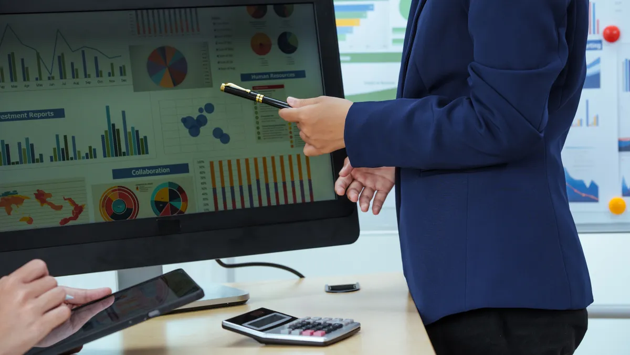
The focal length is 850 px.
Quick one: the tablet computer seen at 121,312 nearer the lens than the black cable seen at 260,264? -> yes
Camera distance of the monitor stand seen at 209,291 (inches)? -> Seen from the camera, the monitor stand seen at 209,291 lies at a depth of 49.0 in.
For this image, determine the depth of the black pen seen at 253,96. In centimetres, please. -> In camera coordinates, the black pen seen at 253,96 has a depth of 116.0 cm.
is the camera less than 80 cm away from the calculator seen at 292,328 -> no
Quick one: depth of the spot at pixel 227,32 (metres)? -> The spot at pixel 227,32 is at a depth of 1.240 m.
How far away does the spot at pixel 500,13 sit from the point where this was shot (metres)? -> The spot at pixel 500,13 has a depth from the camera of 0.955 m.
